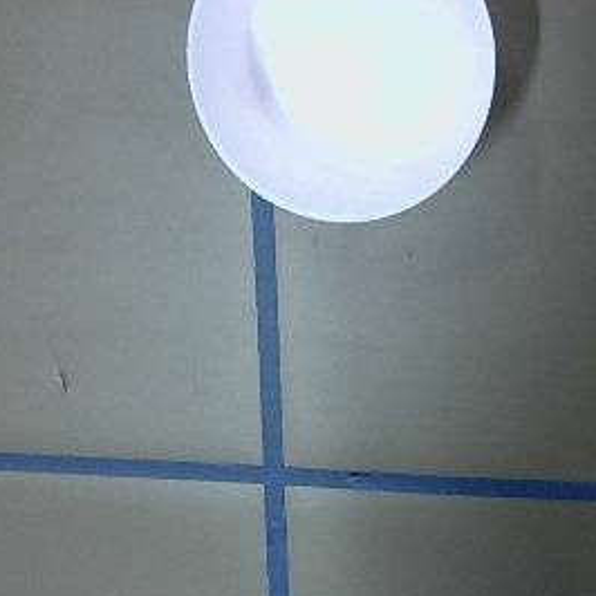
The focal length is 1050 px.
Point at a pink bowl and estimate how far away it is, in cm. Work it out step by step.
Location: (341, 54)
Endpoints: (187, 59), (496, 59)
Size in the image = 496 - 187 = 309 px
Actual size ≈ 12.2 cm
Depth = focal length * actual size / size in the image = 1050 * 12.2 / 309 = 41.5 cm
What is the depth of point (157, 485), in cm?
52.9
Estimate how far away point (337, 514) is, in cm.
52.7
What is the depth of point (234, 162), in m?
0.421
